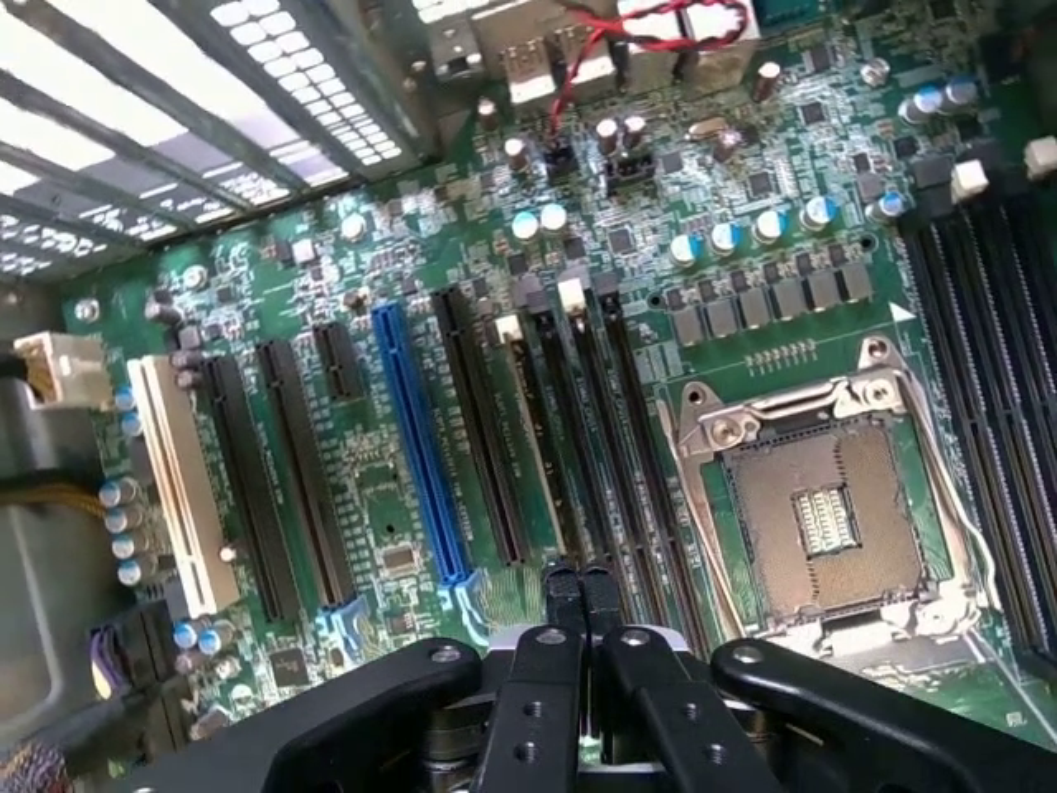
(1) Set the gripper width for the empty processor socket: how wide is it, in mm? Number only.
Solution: 48
